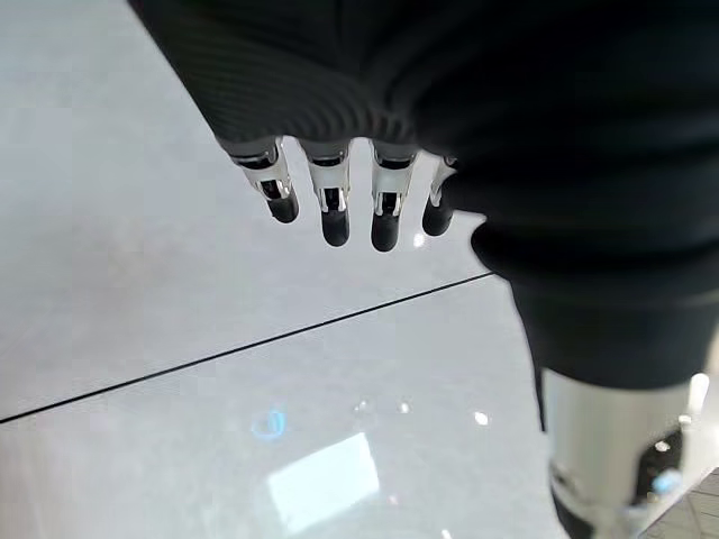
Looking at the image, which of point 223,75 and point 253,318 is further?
point 253,318

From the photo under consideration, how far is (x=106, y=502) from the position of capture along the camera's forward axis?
17.12 inches

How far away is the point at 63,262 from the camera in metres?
0.460

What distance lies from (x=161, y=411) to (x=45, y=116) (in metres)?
0.433

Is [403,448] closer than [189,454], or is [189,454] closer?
[189,454]

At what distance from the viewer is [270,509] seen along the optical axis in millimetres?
507

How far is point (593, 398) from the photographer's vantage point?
0.218 feet

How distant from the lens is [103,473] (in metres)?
0.439

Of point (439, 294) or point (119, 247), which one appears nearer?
point (119, 247)

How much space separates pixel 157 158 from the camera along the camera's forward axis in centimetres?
53.1

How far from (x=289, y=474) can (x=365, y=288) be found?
31.8cm

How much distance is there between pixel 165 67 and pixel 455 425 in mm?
780

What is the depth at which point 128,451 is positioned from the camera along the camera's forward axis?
45.3 cm

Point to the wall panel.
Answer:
(167, 338)

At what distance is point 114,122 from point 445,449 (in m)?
0.745

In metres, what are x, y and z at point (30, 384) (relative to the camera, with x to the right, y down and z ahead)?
(-0.403, 0.114, 0.425)

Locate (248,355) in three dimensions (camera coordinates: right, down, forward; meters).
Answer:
(-0.176, 0.098, 0.532)

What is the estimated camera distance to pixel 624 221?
4.8 cm
